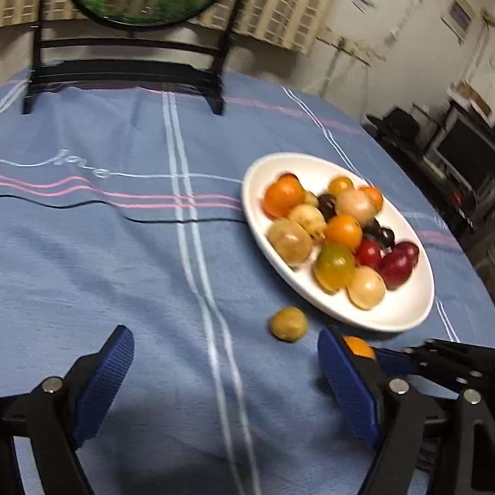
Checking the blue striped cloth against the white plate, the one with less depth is the blue striped cloth.
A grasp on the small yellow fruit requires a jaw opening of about 2.8 cm.
